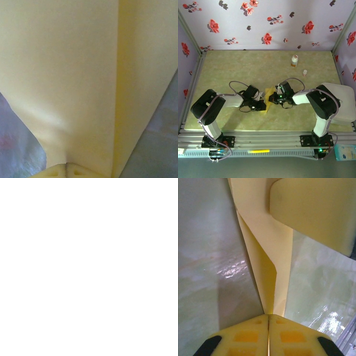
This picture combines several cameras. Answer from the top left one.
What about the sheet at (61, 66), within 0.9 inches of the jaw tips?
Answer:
No.
